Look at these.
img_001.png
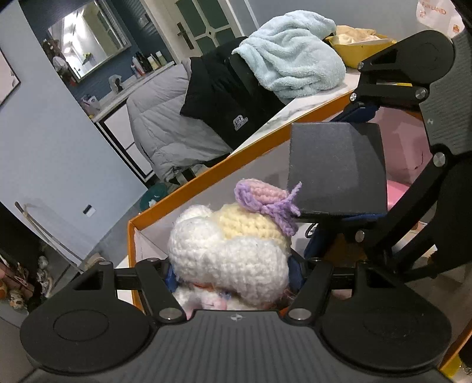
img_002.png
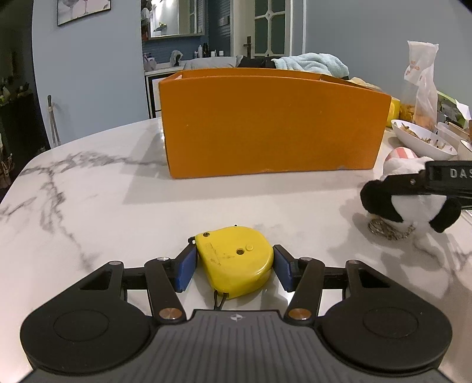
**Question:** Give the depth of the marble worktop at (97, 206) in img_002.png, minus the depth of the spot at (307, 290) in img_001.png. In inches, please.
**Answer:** 5.7 inches

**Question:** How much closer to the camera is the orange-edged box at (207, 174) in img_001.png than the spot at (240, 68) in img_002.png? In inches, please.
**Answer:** 6.9 inches

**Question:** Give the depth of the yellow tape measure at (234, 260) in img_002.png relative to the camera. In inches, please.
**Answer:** approximately 5.3 inches

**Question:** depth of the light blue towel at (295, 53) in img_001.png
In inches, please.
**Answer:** approximately 16.6 inches

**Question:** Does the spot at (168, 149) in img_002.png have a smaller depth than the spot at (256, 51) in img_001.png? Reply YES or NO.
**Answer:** YES

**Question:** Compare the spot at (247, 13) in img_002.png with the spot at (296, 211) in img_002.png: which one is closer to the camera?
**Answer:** the spot at (296, 211) in img_002.png

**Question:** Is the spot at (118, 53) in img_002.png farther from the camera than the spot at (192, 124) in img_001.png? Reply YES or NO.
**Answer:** YES

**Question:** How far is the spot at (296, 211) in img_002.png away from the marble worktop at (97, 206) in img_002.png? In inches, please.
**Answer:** approximately 8.5 inches

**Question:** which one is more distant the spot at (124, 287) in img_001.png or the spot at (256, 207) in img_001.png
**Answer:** the spot at (256, 207) in img_001.png

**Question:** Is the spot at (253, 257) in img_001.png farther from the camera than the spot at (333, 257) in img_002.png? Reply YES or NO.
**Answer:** NO

